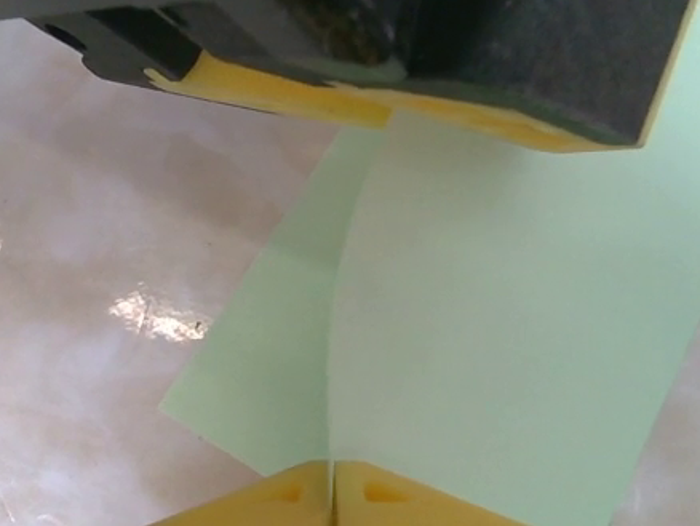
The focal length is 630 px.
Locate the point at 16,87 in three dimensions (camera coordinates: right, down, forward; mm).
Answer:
(-76, -40, 139)

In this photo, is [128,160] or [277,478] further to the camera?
[128,160]

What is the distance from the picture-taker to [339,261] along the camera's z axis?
0.146 meters

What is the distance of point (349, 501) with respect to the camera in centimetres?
7.6

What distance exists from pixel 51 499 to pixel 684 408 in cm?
14.6

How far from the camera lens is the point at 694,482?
15.2 centimetres

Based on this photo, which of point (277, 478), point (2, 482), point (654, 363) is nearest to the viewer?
point (277, 478)

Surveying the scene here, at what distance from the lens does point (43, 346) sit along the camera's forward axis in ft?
0.436

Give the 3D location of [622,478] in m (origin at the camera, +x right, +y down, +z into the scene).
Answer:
(0.063, 0.050, 0.146)

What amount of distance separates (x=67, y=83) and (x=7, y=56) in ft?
0.049

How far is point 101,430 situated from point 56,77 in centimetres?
8.0

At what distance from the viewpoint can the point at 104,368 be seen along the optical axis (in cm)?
13.4

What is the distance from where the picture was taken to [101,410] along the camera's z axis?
133 millimetres

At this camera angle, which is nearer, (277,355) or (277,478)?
(277,478)

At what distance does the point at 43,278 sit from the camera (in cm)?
13.5

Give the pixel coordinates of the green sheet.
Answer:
(525, 328)

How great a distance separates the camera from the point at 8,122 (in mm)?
138

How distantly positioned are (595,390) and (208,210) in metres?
0.097
